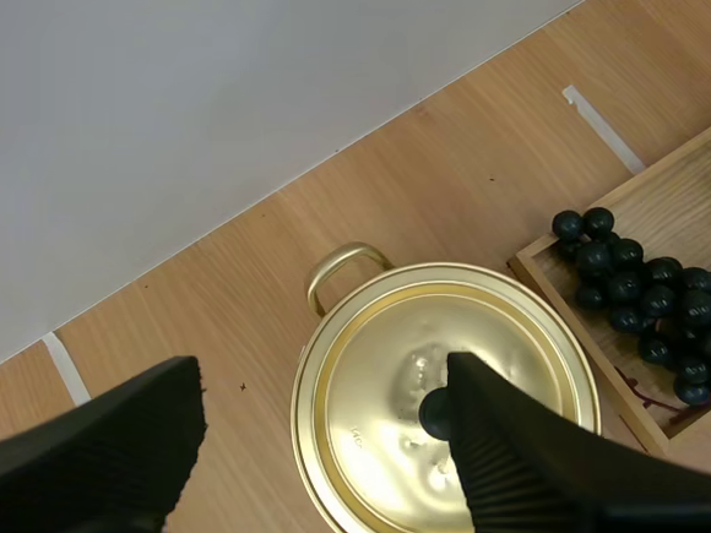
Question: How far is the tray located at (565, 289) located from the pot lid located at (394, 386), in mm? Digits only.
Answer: 155

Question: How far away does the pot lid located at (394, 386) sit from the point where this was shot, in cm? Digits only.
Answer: 27

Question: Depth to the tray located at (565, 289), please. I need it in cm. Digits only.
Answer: 34

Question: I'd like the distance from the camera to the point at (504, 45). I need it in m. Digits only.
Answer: 0.39

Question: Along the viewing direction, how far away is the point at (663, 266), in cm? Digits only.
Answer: 30

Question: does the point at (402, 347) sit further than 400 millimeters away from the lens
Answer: no

